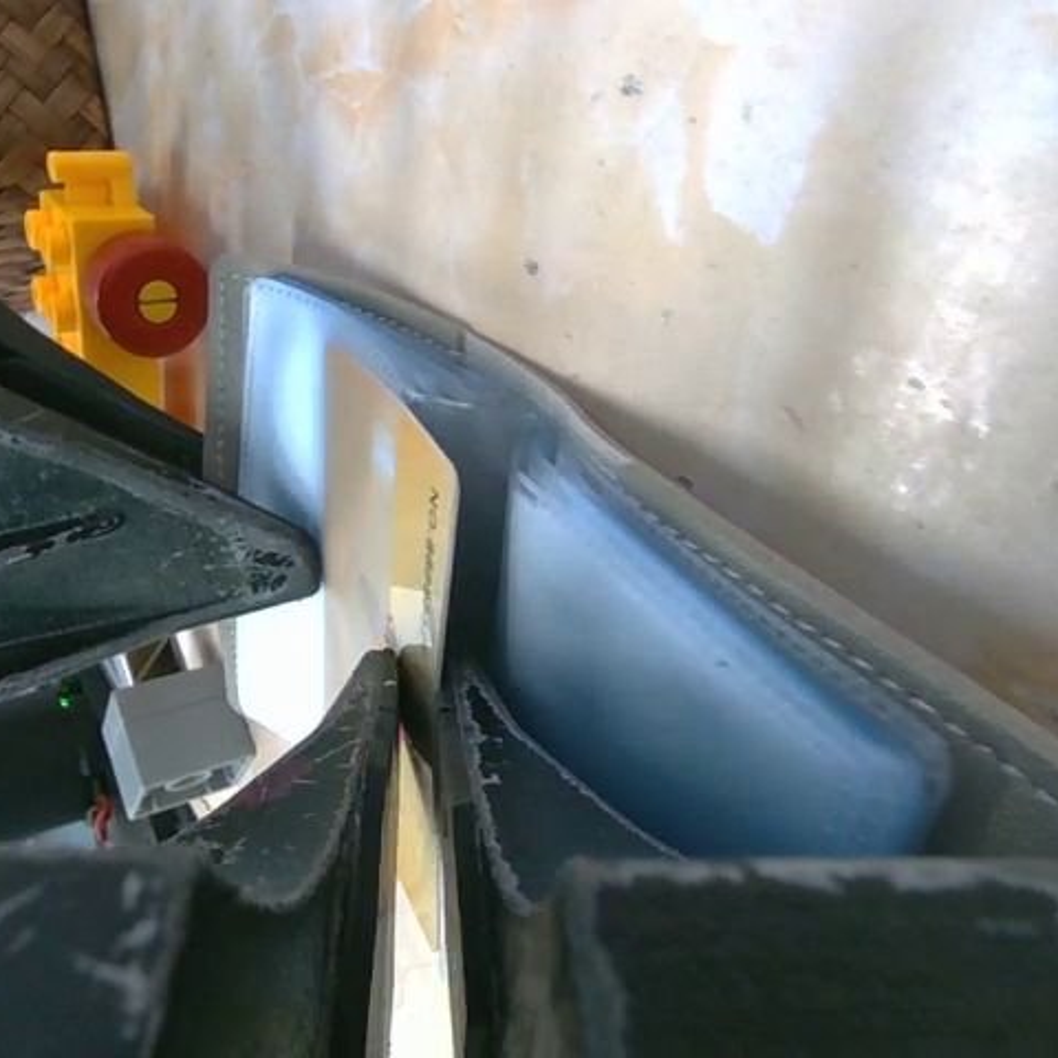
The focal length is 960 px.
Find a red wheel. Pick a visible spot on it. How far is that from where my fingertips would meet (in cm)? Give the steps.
Where the fingertips would meet: at (424, 667), depth ~ 14.9 cm
Red wheel: at (148, 281), depth ~ 21.4 cm
Ahead = object depth - fingertip depth = 21.4 - 14.9 = 6.5 cm
Right of the fingertips ~ -6.4 cm
Down from the fingertips ~ -7.8 cm
Total distance = sqrt(ahead**2 + right**2 + down**2) = sqrt(6.5**2 + (-6.4)**2 + (-7.8)**2) = 12.0 cm
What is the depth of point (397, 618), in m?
0.139
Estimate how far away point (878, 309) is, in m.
0.084
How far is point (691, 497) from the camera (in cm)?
10.7
